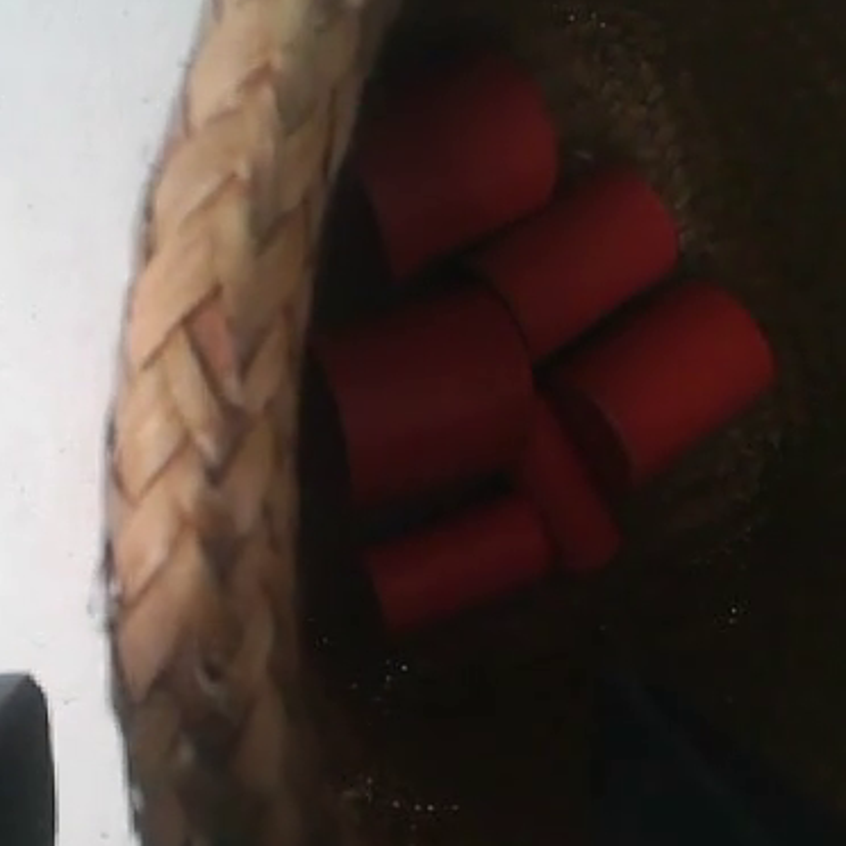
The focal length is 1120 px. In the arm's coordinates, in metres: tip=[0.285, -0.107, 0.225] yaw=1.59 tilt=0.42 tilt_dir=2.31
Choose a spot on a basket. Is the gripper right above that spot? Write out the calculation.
Basket: pixel (792, 590)
Where the gripper would land: (76, 507)
Error right in the image: about 0.197 m
Error up in the image: about -0.025 m
Image right, in the arm's axes = (cos(yaw), sin(yaw)) = (cos(1.59), sin(1.59)) = (-0.019, 1.000)
Image up, in the arm's axes = (-sin(yaw), cos(yaw)) = (-1.000, -0.019)
Move = error right * image right + error up * image up = 0.197 * (-0.019, 1.000) + (-0.025) * (-1.000, -0.019) = (0.021, 0.197) m
Goal = tip + move = (0.285, -0.107) + (0.021, 0.197) = (0.306, 0.090) m
Distance to move = sqrt(0.021^2 + 0.197^2) = 0.198 m
Lined up (within 0.02 m)? 0.198 >= 0.02, so no
